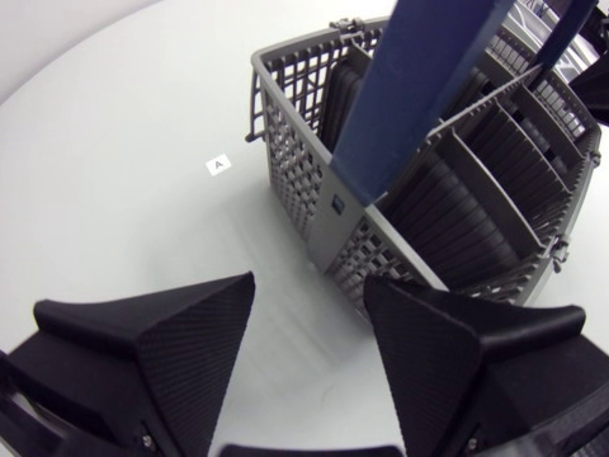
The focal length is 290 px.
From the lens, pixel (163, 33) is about 28 cm away.
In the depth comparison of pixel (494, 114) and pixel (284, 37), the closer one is pixel (494, 114).
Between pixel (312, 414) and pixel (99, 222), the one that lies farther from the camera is pixel (99, 222).
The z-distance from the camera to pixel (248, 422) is 16 cm.
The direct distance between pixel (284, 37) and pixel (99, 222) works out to 28 cm.
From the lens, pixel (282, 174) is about 17 cm away.
